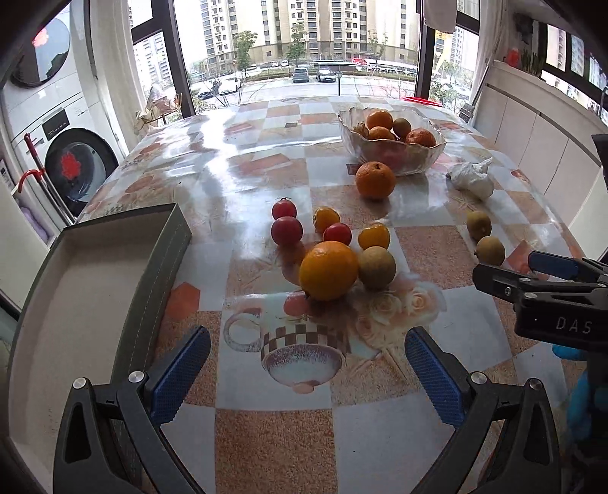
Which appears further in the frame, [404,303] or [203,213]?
[203,213]

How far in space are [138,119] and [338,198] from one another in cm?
146.1

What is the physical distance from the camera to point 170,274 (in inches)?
6.07

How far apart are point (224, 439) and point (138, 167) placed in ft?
1.40

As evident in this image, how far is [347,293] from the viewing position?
0.15m

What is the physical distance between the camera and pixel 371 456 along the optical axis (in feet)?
0.28

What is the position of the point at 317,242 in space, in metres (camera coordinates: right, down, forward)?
(0.009, -0.013, 0.177)

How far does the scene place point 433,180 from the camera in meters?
0.23

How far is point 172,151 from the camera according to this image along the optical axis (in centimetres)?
32.7

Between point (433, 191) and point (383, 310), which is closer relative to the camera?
point (383, 310)

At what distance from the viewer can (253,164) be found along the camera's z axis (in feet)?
0.85

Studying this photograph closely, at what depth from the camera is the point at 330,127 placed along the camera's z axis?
32.1 cm

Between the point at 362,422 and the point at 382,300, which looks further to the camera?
the point at 382,300

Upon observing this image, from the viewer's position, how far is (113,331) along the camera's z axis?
13.1 cm

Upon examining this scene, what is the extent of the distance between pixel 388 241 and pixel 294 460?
0.492 ft

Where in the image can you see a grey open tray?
(95, 296)

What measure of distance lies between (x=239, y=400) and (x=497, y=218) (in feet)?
0.93

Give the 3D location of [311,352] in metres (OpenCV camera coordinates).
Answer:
(0.003, 0.053, 0.127)
